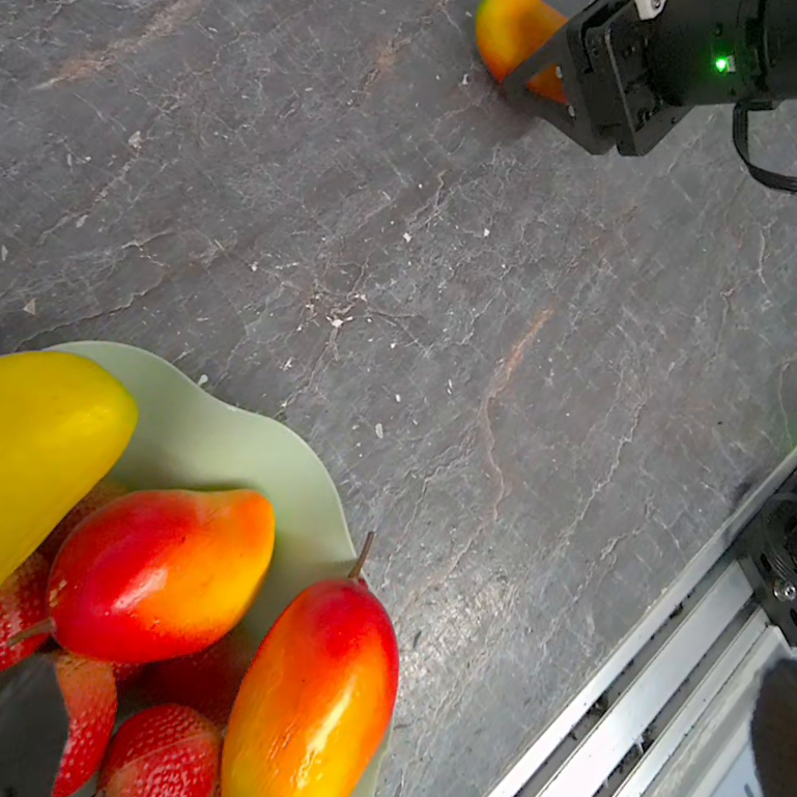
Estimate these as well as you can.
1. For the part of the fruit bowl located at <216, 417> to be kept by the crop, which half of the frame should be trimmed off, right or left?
right
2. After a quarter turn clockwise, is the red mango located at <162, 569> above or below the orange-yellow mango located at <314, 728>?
above
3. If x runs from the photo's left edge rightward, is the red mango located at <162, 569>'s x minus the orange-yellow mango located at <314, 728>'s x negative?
yes
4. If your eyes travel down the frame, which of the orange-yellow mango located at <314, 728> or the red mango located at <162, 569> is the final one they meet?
the orange-yellow mango
